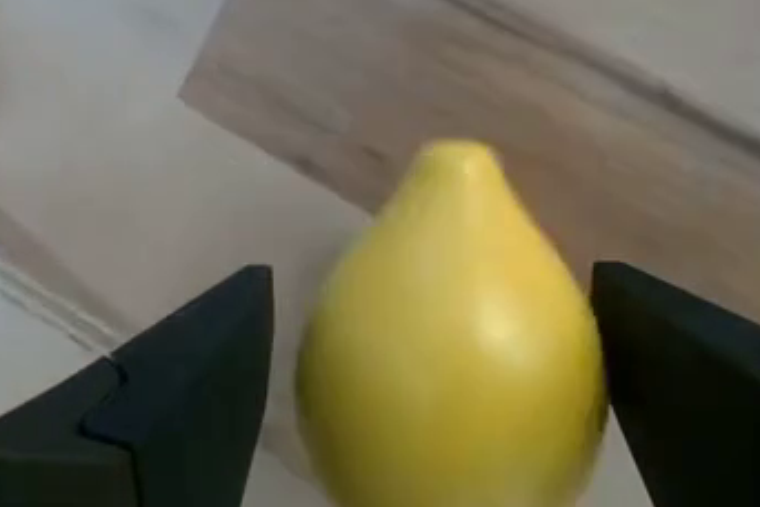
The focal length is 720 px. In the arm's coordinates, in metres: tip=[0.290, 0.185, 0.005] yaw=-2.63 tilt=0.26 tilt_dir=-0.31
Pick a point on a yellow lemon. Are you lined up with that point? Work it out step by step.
Yellow lemon: at (447, 361)
Going straight down, the gripper lands at: (446, 288)
Gap right in the picture ~ 0.002 m
Gap up in the picture ~ -0.003 m
Picture right, in the arm's axes = (cos(yaw), sin(yaw)) = (cos(-2.63), sin(-2.63)) = (-0.872, -0.490)
Picture up, in the arm's axes = (-sin(yaw), cos(yaw)) = (0.490, -0.872)
Move = gap right * picture right + gap up * picture up = 0.002 * (-0.872, -0.490) + (-0.003) * (0.490, -0.872) = (-0.003, 0.002) m
Target = tip + move = (0.290, 0.185) + (-0.003, 0.002) = (0.287, 0.187) m
Length of the move = sqrt((-0.003)**2 + 0.002**2) = 0.004 m
Lined up (within 0.02 m)? 0.004 < 0.02, so yes
